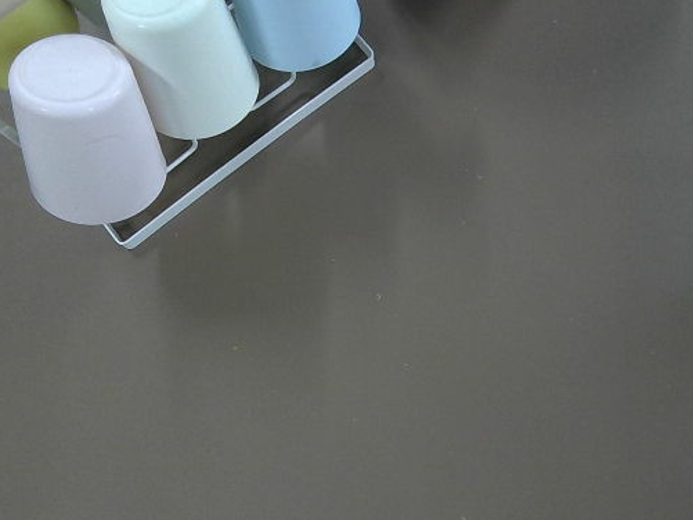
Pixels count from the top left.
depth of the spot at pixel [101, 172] 33.9 cm
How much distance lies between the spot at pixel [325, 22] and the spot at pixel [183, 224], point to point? 17.9 cm
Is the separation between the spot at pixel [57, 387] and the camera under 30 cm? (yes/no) No
